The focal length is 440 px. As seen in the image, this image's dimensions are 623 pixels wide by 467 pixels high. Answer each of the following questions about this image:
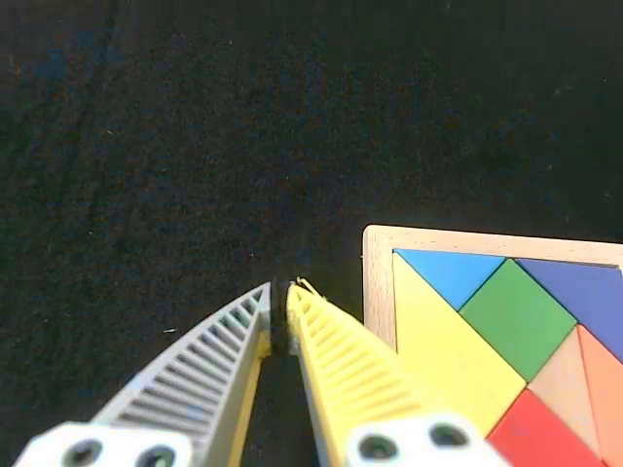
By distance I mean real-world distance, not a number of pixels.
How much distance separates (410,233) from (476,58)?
0.117m

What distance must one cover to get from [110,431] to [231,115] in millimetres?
162

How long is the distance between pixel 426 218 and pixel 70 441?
165 mm

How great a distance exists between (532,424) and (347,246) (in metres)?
0.098

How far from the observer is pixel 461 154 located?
21.7 centimetres

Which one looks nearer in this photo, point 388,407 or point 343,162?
point 388,407

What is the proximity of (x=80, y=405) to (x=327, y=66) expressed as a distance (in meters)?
0.186

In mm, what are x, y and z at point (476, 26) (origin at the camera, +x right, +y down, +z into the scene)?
(100, -114, 253)

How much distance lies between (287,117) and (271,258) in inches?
2.84

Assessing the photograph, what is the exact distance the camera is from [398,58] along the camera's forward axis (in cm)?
23.6

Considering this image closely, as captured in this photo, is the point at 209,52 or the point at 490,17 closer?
the point at 209,52

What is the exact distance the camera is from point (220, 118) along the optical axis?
0.208m

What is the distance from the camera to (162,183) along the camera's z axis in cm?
19.1

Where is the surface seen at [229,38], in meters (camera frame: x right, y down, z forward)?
(-0.036, -0.097, 0.227)

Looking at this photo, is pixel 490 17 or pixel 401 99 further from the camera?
pixel 490 17

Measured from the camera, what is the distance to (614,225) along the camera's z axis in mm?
213

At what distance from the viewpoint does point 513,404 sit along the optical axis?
171 millimetres

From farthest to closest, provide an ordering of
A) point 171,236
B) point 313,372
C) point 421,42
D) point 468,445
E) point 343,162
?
point 421,42 > point 343,162 > point 171,236 > point 313,372 > point 468,445

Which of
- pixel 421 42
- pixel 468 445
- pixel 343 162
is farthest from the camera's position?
pixel 421 42

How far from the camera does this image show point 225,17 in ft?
0.761

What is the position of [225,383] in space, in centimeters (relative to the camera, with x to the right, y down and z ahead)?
(-1.6, 3.3, 9.3)

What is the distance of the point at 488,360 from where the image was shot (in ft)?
0.577

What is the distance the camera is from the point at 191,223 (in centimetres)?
18.6
